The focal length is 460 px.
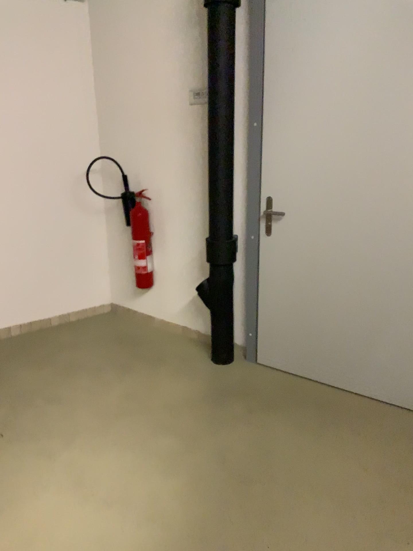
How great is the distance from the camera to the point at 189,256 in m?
3.25

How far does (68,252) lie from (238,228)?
1486mm

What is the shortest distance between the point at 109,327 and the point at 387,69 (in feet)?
8.40

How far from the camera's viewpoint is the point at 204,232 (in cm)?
310

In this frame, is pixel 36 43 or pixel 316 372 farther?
pixel 36 43

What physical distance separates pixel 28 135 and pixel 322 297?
2297 millimetres

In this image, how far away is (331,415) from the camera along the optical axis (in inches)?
96.6

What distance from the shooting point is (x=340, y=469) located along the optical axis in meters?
2.08

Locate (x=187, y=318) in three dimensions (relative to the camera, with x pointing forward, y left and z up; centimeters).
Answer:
(341, 14, -36)

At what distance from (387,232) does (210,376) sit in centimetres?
135

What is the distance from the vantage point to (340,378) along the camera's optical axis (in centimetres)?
268

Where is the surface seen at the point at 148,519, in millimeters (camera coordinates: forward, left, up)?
(1825, 226, -986)

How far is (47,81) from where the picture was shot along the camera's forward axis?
325 centimetres

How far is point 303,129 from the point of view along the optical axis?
8.03 ft

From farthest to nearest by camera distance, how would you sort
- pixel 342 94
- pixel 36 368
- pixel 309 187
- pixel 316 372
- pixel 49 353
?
pixel 49 353 → pixel 36 368 → pixel 316 372 → pixel 309 187 → pixel 342 94

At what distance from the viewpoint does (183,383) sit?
281cm

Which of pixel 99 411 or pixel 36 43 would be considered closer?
pixel 99 411

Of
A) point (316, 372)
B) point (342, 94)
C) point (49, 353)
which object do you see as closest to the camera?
point (342, 94)

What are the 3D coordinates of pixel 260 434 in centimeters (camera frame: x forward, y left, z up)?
(231, -27, -83)

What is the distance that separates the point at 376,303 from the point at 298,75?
4.13 ft

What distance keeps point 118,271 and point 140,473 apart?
6.55ft

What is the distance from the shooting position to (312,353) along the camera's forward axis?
108 inches

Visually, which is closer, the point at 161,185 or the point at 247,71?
the point at 247,71
